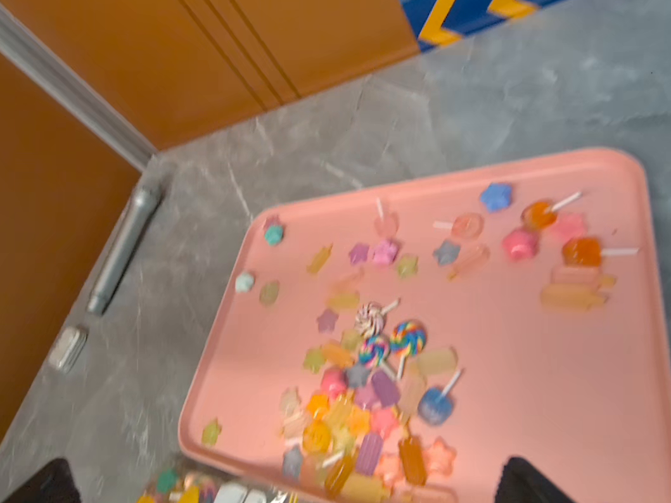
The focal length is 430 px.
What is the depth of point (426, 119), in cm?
46.8
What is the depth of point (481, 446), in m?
0.273
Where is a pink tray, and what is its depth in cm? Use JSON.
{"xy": [562, 394], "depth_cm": 26.1}
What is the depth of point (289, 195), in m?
0.545
